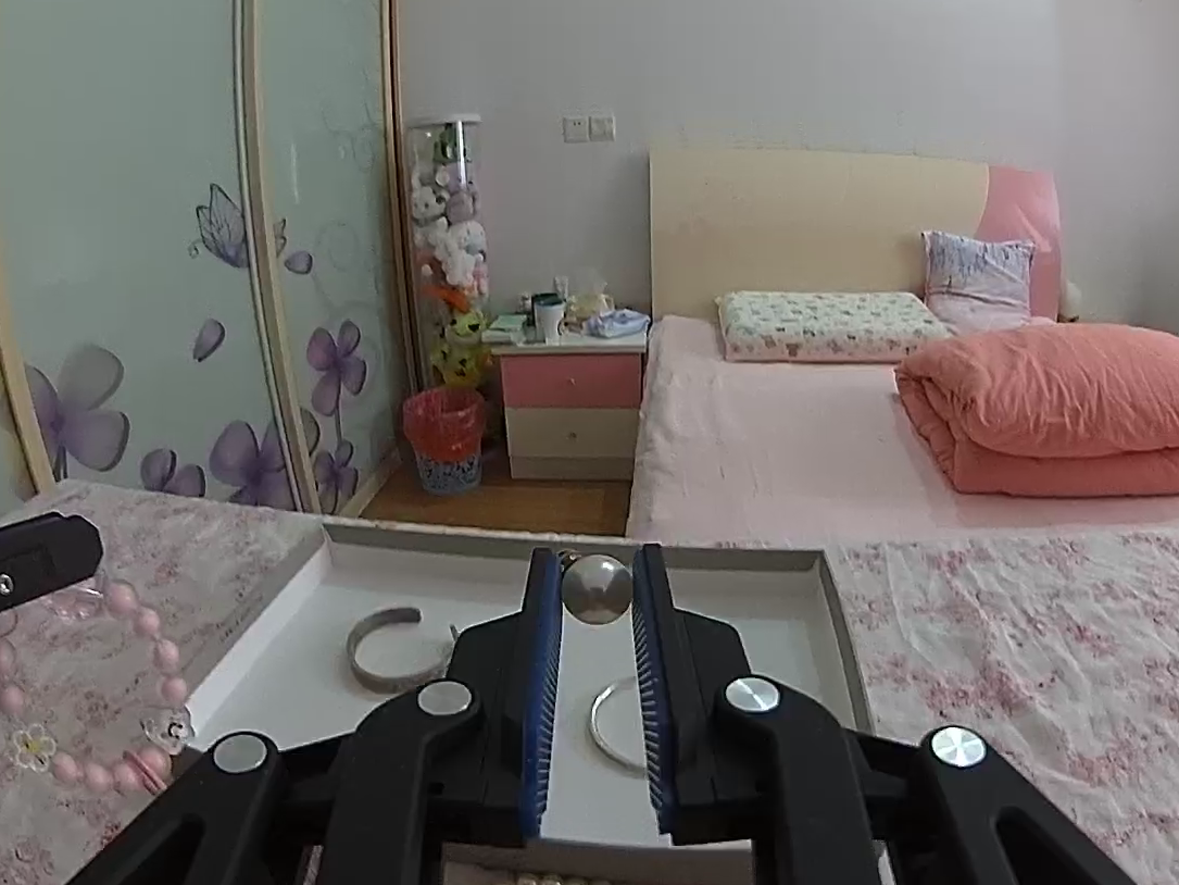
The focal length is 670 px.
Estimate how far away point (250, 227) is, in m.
1.465
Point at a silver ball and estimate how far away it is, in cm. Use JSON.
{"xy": [597, 586], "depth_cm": 12.4}
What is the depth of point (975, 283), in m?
1.938
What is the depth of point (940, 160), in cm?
201.0
